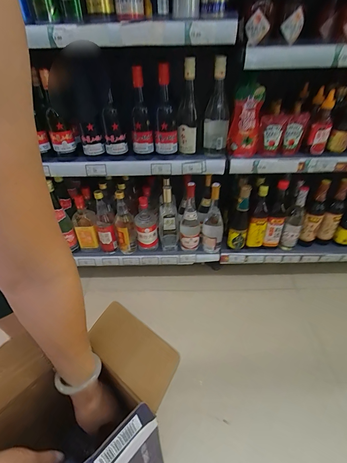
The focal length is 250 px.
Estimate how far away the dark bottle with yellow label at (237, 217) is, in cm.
87.3
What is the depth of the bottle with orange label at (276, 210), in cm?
86.5
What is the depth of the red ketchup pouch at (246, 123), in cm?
73.4
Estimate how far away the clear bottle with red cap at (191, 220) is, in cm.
88.7
